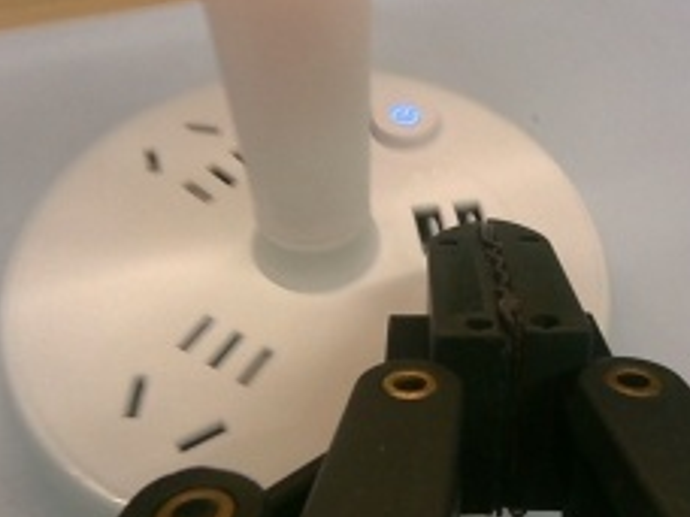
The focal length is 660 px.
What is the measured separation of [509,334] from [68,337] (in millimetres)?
79

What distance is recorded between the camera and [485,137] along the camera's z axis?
14.8 centimetres

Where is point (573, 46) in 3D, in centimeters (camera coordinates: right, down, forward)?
(7.8, -7.2, 21.7)

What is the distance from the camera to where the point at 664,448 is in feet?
0.196

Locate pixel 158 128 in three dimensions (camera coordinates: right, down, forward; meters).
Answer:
(-0.041, -0.029, 0.153)

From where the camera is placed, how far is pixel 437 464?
0.197 feet

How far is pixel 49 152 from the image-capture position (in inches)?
7.56

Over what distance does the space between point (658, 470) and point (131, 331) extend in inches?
3.57

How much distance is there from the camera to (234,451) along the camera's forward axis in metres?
0.106

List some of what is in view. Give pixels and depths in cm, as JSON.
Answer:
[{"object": "lamp stem", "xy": [285, 77], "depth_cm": 9.0}, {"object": "power button", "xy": [407, 119], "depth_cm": 15.0}]

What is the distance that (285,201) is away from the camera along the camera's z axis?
0.360ft

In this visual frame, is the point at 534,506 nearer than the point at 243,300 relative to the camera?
Yes

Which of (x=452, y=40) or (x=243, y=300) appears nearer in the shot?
(x=243, y=300)

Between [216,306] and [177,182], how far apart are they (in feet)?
0.109

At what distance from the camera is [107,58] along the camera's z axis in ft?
0.715

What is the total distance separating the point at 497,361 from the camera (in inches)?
2.97

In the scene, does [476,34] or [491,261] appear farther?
[476,34]

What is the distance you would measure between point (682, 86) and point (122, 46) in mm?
183
